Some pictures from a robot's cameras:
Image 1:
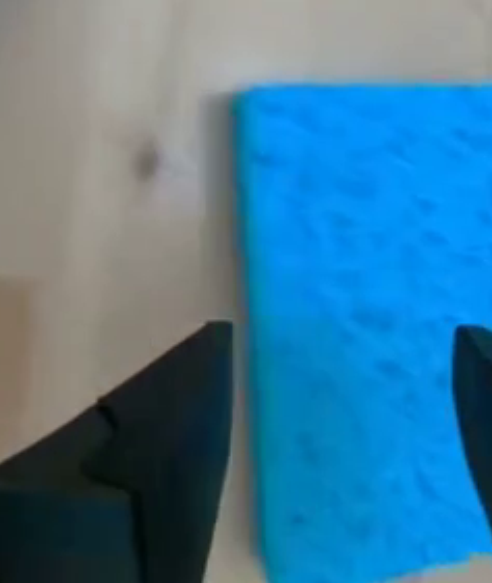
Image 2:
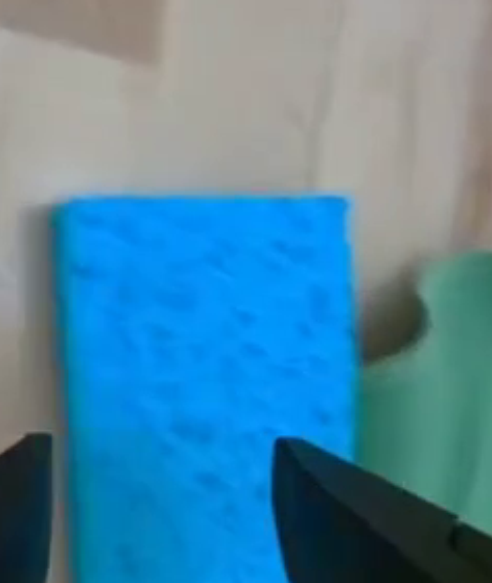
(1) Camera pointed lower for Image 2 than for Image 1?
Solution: no
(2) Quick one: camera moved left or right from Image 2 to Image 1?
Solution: left
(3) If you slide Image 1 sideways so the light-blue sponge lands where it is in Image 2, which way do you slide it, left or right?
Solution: left
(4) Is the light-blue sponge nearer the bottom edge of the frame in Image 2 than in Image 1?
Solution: yes
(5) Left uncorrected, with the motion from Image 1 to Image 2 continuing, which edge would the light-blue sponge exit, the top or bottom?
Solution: bottom
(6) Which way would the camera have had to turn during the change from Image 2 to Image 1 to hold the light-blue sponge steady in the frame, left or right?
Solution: right
